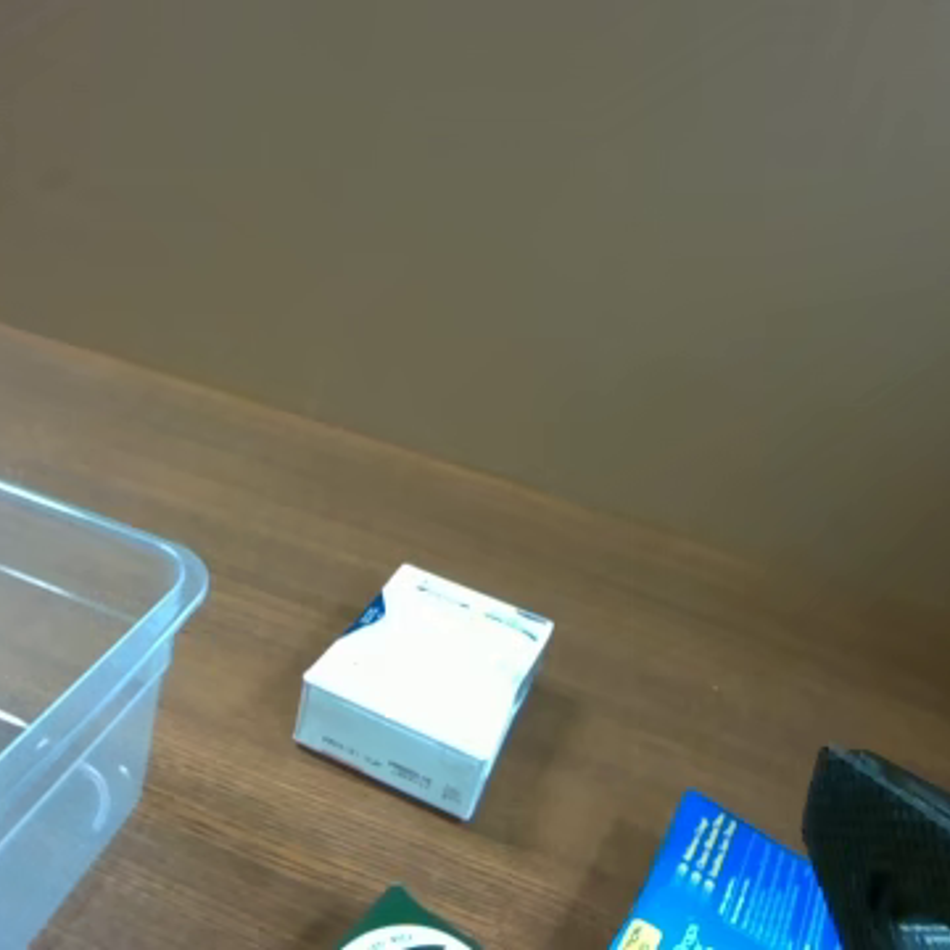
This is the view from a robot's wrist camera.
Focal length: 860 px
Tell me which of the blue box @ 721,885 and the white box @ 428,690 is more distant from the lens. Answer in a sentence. The white box is the more distant one.
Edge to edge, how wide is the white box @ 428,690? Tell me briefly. roughly 8.0 centimetres
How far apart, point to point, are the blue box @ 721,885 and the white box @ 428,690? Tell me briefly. Roughly 12.5 centimetres.
